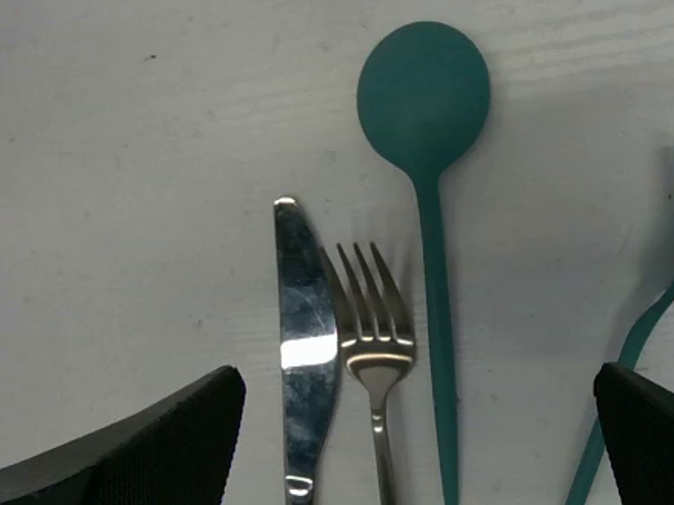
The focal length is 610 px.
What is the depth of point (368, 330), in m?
0.214
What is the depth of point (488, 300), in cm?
20.6
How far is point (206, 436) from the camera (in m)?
0.127
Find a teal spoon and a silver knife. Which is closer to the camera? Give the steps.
Teal spoon: at (422, 97), depth ≈ 18.5 cm
Silver knife: at (310, 336), depth ≈ 22.1 cm
Compare the depths: 18.5 < 22.1
Closer to the camera: teal spoon
